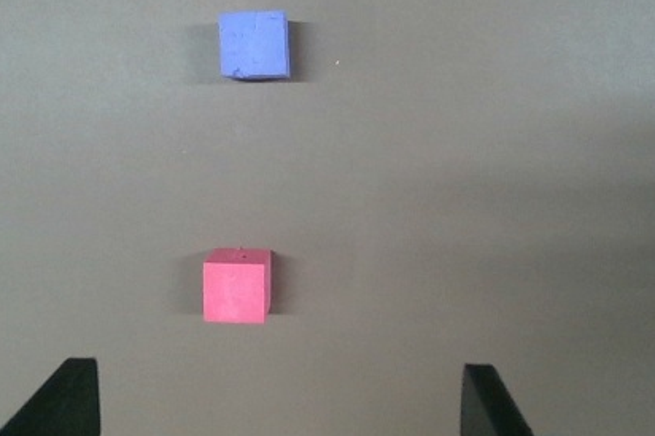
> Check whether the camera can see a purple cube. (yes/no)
yes
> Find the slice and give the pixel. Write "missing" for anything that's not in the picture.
missing
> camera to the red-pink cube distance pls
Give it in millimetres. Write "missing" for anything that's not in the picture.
594
